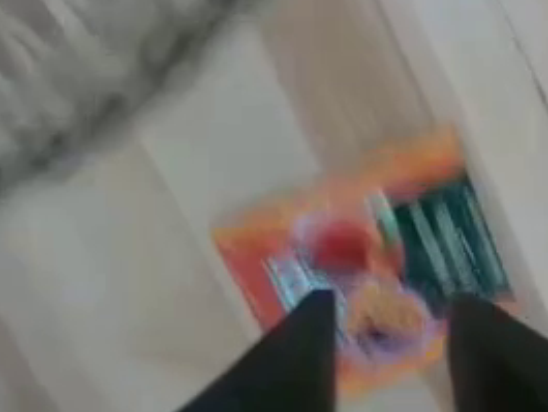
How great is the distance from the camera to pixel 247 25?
18.8 cm

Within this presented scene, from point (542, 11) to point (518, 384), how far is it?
144 millimetres

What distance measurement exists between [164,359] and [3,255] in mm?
59

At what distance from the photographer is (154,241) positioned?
0.209 meters

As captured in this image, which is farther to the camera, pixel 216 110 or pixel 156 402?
pixel 156 402

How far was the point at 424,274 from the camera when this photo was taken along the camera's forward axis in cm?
20.3

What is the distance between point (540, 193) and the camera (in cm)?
19.7

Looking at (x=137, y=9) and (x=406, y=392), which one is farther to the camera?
(x=406, y=392)

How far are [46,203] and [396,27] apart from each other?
115mm

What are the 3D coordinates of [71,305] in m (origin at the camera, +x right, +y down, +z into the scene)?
(-0.063, 0.031, 0.216)

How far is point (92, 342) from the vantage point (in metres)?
0.218

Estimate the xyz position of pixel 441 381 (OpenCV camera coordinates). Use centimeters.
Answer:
(5.3, 5.6, 21.0)

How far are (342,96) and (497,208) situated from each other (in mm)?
58

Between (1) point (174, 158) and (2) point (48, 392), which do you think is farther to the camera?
(2) point (48, 392)

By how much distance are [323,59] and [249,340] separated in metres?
0.090

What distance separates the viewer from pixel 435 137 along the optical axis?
0.195 meters

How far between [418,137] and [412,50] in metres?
0.025

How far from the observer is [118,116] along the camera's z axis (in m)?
0.195

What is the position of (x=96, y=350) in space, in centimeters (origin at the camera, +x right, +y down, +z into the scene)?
(-5.6, 4.6, 21.8)

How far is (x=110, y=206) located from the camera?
0.207 m

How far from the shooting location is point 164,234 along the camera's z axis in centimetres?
20.8
